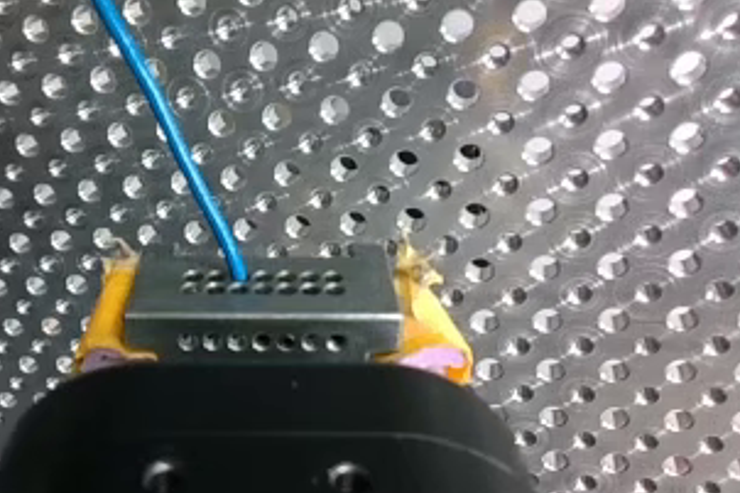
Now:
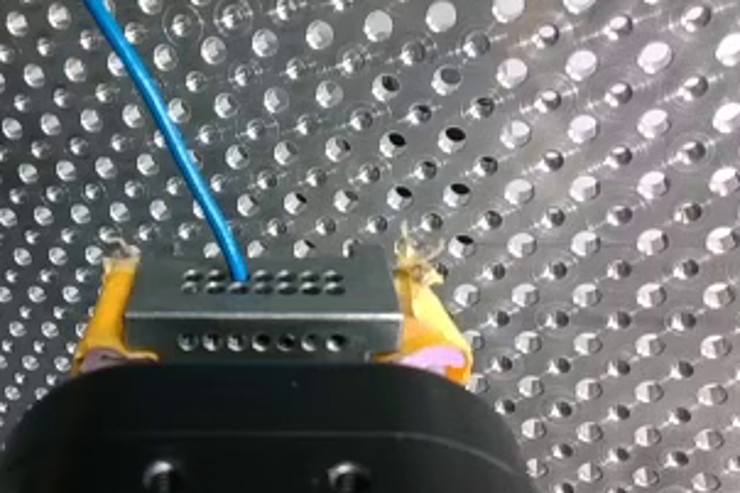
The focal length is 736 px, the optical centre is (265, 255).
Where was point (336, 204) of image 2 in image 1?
[342, 227]
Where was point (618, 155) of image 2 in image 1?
[647, 172]
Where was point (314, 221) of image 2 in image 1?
[318, 246]
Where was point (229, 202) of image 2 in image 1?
hidden
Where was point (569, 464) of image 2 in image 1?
out of view
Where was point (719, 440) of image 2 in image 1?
out of view
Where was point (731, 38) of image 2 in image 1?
out of view
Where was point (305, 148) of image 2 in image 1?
[307, 167]
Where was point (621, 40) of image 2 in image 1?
[651, 50]
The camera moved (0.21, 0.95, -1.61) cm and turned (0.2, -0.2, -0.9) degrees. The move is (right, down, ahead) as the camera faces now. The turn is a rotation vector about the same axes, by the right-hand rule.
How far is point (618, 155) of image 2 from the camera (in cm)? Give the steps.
Same point in image 1: (647, 172)
Lens distortion: small
Corrected for the turn = (647, 172) rotated by (-0.2, 0.2, 0.9) degrees = (651, 180)
Disparity in x = 651 - 618 = 33 px
Pixels from centre = 651 - 265 = 386 px
Depth = (focal length * move right - pixels from centre * move ahead) / disparity = (736 * 0.21 - 386 * (-1.61)) / 33 = (154.56 - (-621.46)) / 33 = 776.02 / 33 = 23.5 cm
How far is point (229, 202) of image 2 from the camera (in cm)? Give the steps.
Same point in image 1: hidden, so can't triangulate
Depth ~ 28.8 cm
